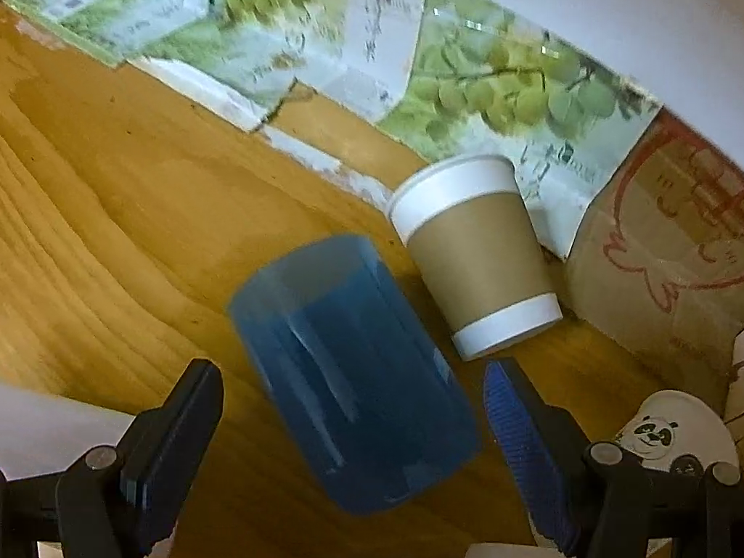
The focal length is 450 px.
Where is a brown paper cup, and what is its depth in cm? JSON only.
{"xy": [459, 214], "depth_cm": 19.7}
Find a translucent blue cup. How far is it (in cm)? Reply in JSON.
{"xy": [370, 400], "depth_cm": 15.4}
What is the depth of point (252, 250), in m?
0.240
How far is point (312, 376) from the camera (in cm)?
15.9
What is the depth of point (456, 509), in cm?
17.8
